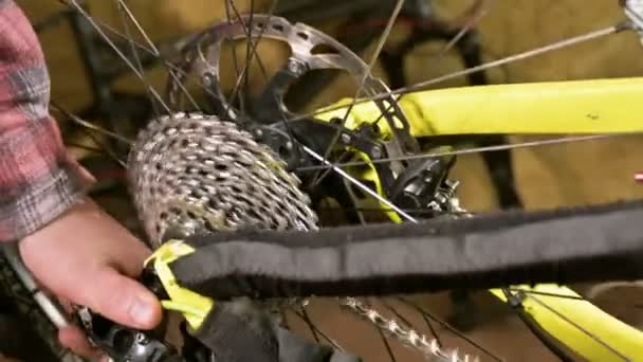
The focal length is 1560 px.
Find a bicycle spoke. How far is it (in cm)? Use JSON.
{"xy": [472, 151], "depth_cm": 102.8}
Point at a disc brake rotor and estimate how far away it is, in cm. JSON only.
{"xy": [293, 69], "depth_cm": 109.7}
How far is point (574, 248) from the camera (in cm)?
71.0
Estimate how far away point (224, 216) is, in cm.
95.6
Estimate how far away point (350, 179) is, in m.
1.058
